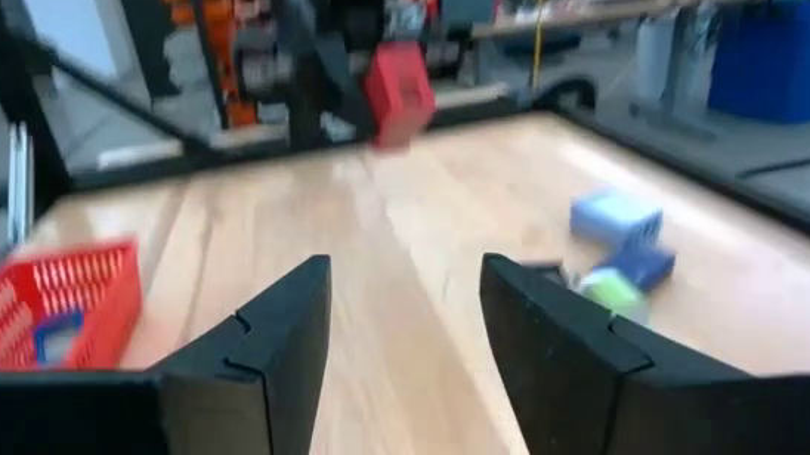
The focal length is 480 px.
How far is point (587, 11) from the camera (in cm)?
227.2
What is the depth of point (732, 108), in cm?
286.5
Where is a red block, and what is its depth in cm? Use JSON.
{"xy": [396, 84], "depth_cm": 28.2}
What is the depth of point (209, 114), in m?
2.671
